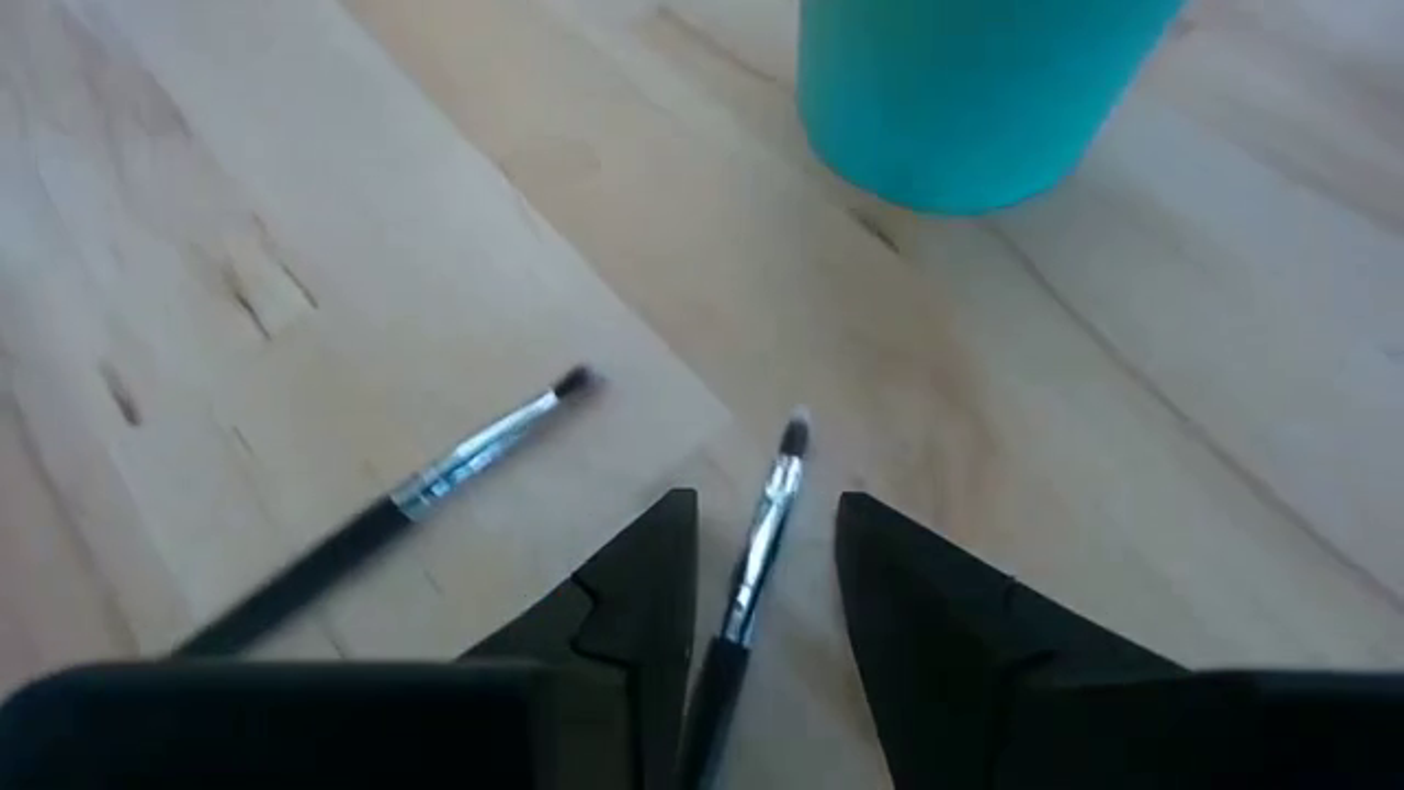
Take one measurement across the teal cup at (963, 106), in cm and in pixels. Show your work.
Actual size ≈ 5.4 cm
Edges: (799, 106), (1111, 106)
Size in pixels = 1111 − 799 = 312 px
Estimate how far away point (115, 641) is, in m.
0.113
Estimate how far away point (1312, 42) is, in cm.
14.6
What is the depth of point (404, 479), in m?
0.120
